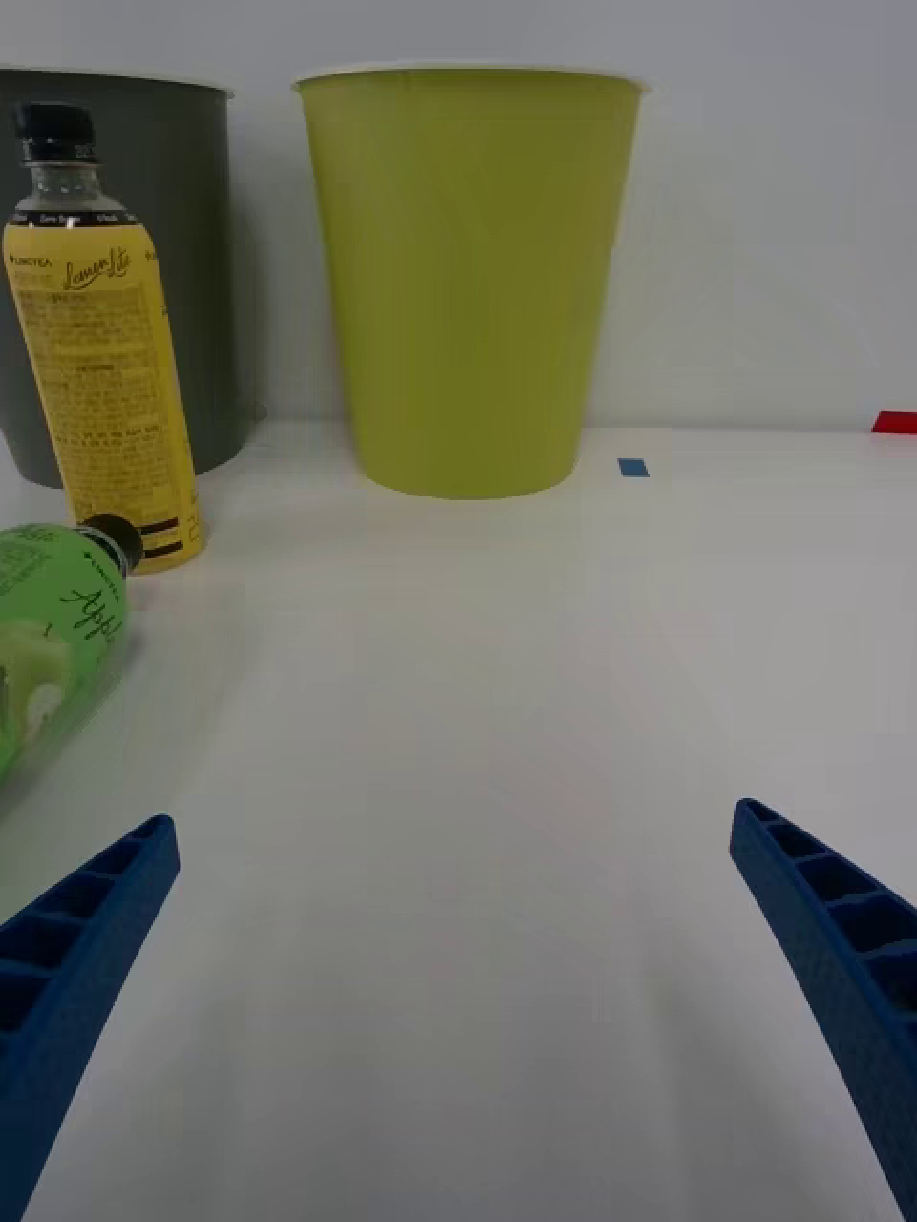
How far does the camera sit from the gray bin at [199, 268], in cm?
Approx. 46.5 cm

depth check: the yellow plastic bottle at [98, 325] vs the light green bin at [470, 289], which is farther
The light green bin

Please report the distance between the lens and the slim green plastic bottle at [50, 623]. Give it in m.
Approx. 0.260 m

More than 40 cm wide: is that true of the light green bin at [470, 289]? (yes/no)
No

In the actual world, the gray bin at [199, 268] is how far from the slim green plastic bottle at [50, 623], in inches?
Approx. 11.9 in

